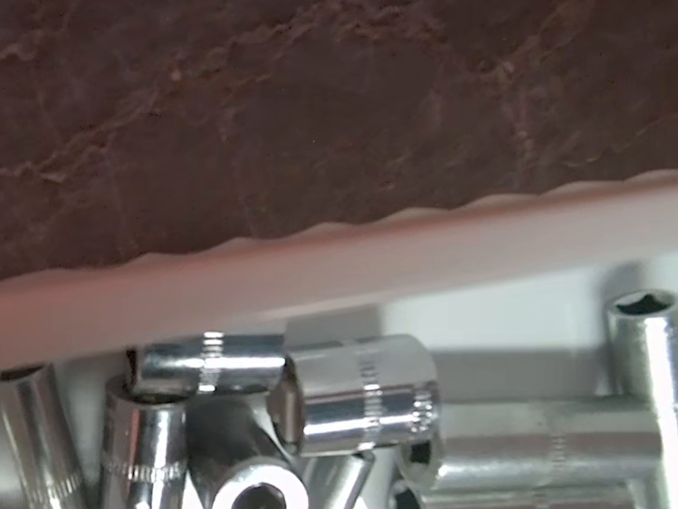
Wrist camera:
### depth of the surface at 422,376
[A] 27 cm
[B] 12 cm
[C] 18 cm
B

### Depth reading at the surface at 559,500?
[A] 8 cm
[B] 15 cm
B

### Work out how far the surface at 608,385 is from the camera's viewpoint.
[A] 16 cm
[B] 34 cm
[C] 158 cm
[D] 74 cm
A

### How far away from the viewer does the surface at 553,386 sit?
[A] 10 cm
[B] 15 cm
B

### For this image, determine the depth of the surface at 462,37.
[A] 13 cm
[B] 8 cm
A

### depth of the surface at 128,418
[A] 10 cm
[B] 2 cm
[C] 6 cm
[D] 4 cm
A

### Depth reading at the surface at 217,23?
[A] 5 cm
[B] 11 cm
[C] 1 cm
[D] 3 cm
B

